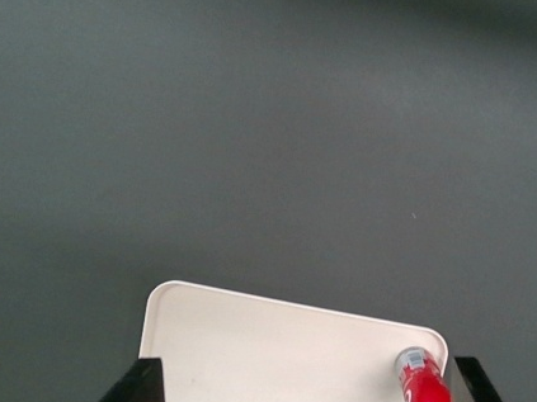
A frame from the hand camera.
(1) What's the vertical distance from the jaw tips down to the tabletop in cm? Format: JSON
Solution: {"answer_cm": 45.0}
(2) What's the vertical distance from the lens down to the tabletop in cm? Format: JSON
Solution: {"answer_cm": 59.8}
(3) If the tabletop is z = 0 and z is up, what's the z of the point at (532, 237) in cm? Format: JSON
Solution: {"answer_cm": 0.0}
